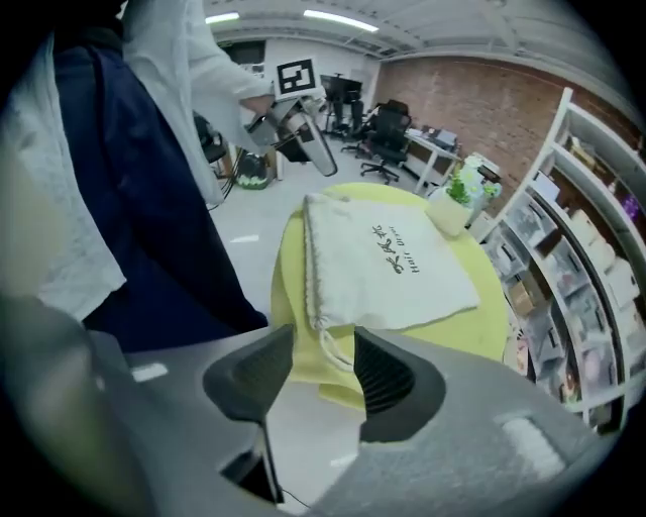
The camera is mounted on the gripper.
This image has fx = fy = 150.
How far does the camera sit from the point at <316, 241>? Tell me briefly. I'd say 0.7 feet.
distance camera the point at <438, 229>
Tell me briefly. Depth: 1.0 feet.
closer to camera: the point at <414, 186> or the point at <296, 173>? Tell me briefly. That would be the point at <296, 173>.
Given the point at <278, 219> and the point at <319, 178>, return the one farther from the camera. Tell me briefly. Looks like the point at <319, 178>.
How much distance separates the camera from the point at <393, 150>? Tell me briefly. Estimated at 6.1 feet.
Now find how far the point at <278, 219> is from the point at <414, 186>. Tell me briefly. Around 7.4 feet.
